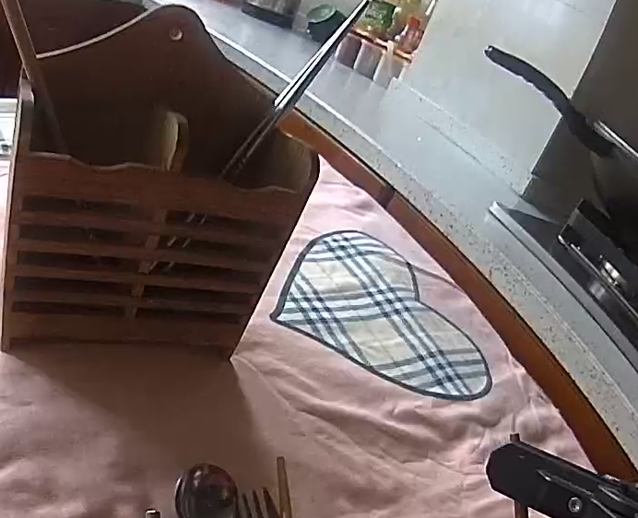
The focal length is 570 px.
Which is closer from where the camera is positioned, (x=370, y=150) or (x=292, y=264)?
(x=292, y=264)

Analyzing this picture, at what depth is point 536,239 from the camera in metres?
0.663

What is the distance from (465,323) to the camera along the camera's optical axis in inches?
20.42

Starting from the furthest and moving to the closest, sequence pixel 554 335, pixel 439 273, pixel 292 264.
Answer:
pixel 439 273 → pixel 554 335 → pixel 292 264

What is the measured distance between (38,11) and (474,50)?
3.070 feet

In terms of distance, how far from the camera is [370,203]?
25.85 inches

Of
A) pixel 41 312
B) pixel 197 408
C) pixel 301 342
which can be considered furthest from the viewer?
pixel 301 342

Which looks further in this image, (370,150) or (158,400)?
(370,150)

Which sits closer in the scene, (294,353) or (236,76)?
(236,76)

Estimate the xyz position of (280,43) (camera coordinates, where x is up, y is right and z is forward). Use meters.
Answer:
(0.475, -0.055, 1.199)

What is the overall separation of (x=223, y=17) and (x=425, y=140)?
2.121 ft

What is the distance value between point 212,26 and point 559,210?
735 millimetres

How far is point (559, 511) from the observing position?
0.572ft

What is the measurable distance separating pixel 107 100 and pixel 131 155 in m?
0.033

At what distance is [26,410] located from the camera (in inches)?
9.42

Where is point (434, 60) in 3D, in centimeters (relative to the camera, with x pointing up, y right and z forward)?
(38.5, 24.0, 104.5)

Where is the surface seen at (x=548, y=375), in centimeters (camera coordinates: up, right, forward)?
(-9.9, 23.4, 53.1)

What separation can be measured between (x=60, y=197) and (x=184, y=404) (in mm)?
129

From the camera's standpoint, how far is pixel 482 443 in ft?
1.259

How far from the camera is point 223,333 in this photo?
0.331m

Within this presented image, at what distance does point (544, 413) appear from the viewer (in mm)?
463

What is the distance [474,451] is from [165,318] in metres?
0.229

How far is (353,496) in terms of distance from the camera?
11.51 inches
